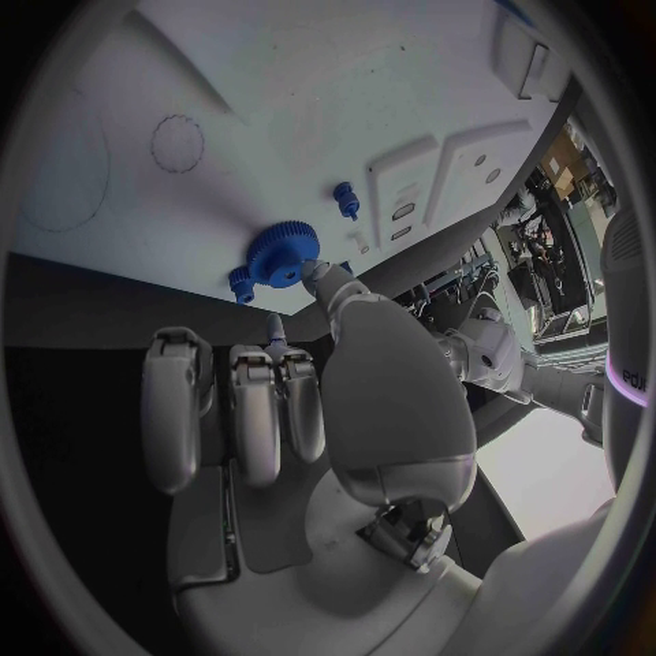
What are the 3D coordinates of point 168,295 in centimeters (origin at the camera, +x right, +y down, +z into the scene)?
(-13.5, -2.2, 12.7)

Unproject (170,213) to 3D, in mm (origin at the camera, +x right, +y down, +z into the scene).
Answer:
(-79, -47, 69)

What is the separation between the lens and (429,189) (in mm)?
135

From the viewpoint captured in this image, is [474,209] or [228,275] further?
[474,209]

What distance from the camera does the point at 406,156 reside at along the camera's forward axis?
3.69 inches

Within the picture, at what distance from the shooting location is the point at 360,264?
0.238 m

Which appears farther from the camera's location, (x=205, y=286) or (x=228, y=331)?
(x=228, y=331)

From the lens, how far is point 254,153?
69mm

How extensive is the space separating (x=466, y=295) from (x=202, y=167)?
1.627 meters

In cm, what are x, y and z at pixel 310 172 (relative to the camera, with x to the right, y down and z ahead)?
(-0.7, -7.1, 9.2)

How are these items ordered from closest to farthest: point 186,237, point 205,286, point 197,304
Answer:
1. point 186,237
2. point 205,286
3. point 197,304

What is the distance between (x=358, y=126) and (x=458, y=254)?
0.516m

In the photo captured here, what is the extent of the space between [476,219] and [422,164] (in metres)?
0.266

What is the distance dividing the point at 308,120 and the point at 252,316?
216mm

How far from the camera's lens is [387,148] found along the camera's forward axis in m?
0.090

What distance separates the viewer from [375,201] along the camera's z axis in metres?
0.127

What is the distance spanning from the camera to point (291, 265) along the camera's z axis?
0.451 feet

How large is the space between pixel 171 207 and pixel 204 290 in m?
0.081

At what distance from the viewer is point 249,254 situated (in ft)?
0.413

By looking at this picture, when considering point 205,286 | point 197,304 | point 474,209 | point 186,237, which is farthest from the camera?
point 474,209

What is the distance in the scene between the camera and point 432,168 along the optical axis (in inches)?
4.39

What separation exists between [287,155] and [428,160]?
0.338 ft
